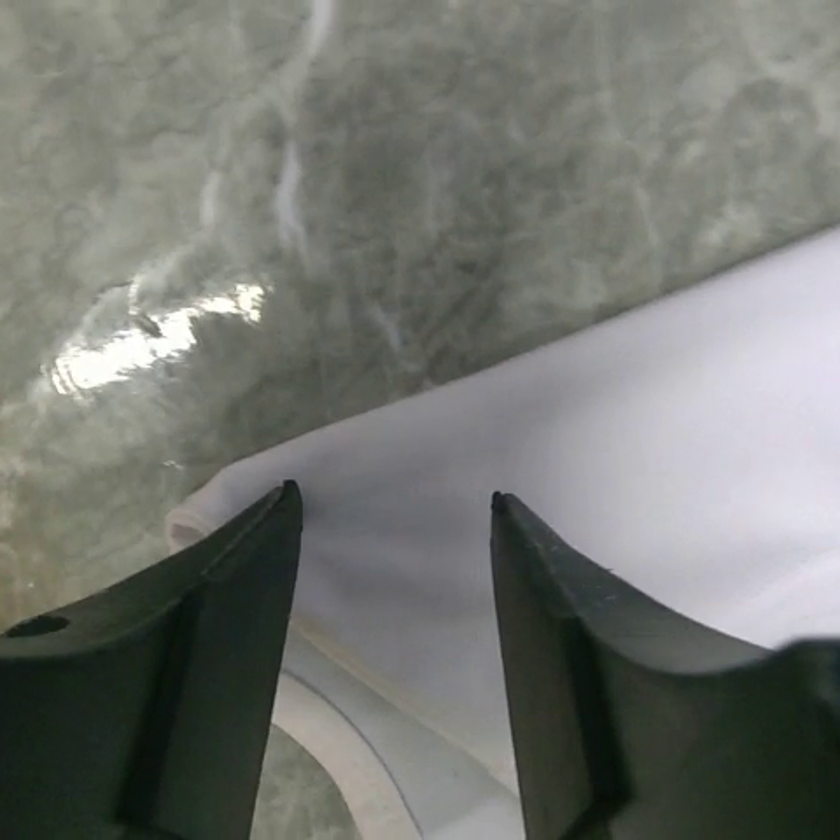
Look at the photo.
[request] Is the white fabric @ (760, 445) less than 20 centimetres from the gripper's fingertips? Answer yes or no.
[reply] yes
